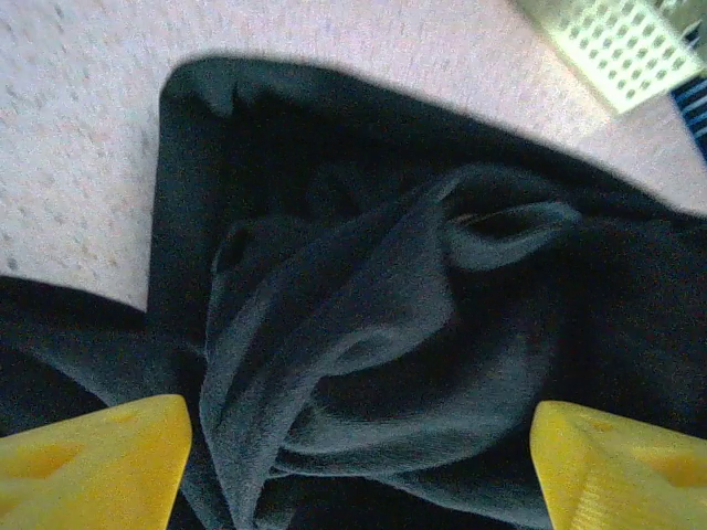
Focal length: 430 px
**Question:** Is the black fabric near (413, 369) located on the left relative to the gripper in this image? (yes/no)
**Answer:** No

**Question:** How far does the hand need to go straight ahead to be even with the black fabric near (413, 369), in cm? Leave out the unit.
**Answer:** 1.3

